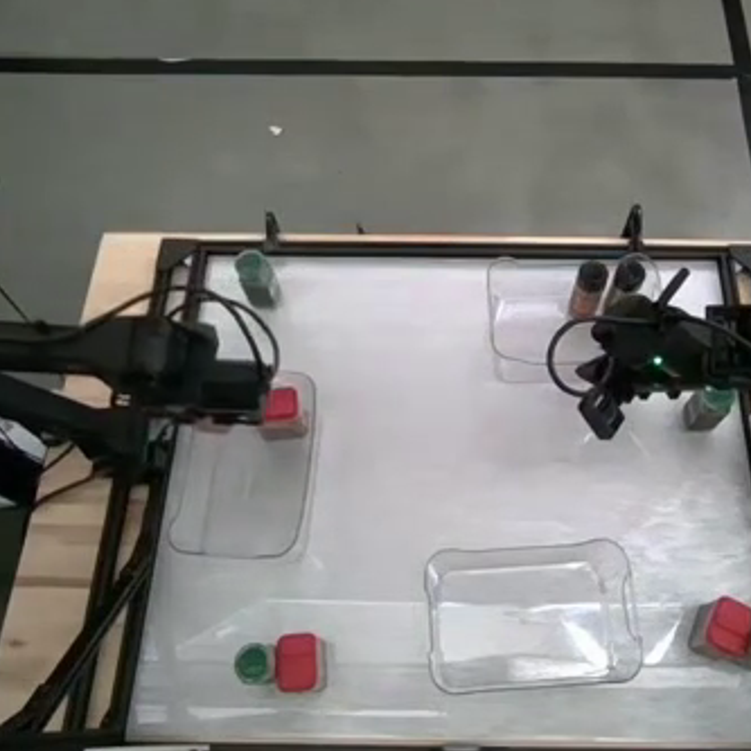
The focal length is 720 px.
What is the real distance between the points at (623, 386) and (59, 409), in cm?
65.7
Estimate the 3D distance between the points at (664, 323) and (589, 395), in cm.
13.2
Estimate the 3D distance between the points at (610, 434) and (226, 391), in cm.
41.2
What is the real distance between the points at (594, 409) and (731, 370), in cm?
15.0
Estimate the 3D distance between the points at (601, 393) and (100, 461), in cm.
62.8
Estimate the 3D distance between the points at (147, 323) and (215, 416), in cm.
21.6
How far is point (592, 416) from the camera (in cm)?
77.7
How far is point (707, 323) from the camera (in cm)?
71.2
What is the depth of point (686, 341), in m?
0.688
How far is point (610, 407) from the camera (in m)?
0.786
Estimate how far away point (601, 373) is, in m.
0.826
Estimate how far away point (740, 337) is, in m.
0.698
